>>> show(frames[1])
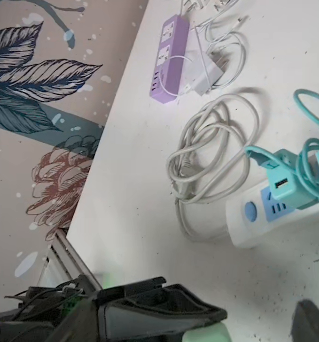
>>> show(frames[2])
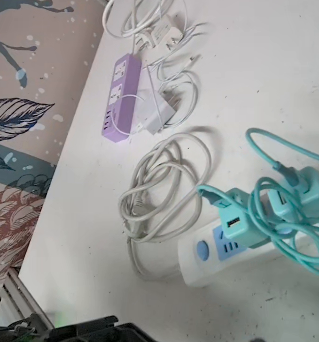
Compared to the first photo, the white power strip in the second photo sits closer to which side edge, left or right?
left
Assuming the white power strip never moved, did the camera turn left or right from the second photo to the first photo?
left
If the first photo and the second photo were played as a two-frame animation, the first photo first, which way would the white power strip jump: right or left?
left
